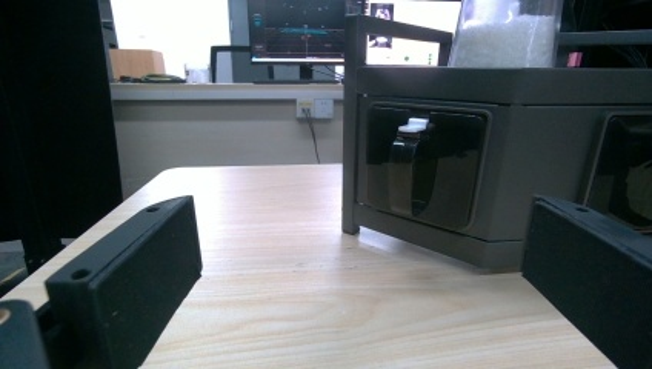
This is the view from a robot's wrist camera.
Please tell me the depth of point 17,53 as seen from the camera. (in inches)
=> 41.0 inches
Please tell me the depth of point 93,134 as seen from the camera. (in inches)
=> 45.6 inches
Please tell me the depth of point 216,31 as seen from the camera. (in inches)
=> 139.2 inches
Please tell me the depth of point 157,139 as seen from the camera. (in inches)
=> 59.5 inches
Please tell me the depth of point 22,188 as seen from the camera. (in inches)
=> 40.8 inches
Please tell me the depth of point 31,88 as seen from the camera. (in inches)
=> 42.1 inches
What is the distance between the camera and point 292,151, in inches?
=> 63.5 inches
